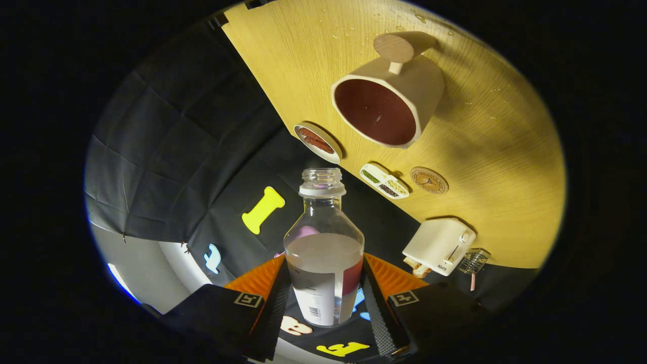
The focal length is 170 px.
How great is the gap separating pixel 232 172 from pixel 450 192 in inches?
45.41

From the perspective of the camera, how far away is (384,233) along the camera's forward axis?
0.69 meters

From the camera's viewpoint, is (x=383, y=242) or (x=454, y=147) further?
(x=383, y=242)

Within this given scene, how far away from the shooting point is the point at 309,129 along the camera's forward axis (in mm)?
500

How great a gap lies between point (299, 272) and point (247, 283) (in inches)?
1.60

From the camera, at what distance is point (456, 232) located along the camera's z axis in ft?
1.06

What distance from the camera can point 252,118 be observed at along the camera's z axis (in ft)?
2.79

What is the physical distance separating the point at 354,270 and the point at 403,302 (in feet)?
0.17

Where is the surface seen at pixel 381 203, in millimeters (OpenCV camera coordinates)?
(243, 78, 731)

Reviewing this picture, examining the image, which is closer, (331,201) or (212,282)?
(331,201)

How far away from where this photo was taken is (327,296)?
103 mm

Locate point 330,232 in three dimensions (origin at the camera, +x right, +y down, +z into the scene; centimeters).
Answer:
(0.1, 3.5, 11.2)

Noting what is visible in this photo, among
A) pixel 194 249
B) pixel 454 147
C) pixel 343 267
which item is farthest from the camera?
pixel 194 249

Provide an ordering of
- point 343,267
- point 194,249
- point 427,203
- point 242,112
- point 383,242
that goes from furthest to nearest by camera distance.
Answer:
point 194,249
point 242,112
point 383,242
point 427,203
point 343,267

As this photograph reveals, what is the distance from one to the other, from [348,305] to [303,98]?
48.7 centimetres

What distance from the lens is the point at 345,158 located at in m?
0.62

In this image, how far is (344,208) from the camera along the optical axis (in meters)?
0.77

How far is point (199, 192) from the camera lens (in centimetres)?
87.8

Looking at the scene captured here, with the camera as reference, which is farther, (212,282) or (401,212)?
(212,282)

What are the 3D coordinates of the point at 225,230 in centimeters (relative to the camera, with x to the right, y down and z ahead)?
(-67.4, 31.3, 90.7)

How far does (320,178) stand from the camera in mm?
117

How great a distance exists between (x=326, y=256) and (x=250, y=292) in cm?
6.0

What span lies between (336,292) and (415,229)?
2.275ft
